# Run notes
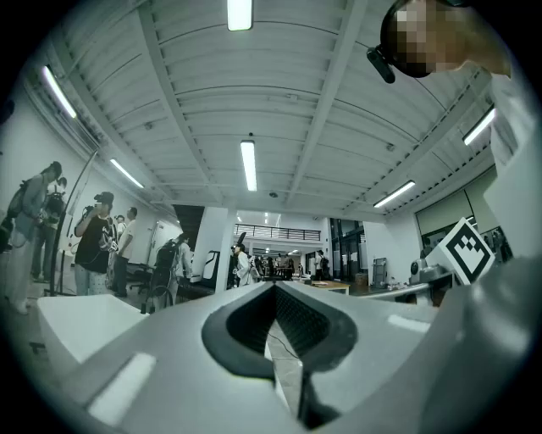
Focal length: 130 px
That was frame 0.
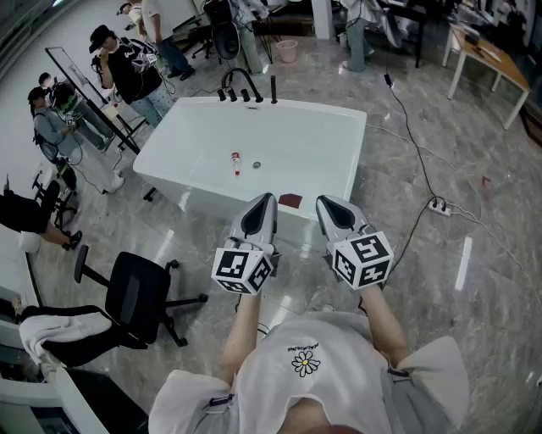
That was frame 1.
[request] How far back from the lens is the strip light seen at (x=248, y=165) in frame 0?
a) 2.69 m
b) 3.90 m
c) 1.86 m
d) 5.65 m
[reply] c
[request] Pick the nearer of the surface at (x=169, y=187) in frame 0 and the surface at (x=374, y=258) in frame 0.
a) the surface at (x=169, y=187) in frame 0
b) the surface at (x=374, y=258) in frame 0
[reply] a
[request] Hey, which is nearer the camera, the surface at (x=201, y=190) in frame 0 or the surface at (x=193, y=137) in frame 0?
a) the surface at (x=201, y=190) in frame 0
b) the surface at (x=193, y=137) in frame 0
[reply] b
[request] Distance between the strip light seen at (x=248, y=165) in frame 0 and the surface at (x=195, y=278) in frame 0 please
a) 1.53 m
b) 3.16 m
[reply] b
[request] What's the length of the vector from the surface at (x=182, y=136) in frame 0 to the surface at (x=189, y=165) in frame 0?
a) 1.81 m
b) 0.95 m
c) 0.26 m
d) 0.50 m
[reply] b
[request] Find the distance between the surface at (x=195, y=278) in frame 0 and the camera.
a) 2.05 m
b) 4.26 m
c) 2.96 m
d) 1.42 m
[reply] c
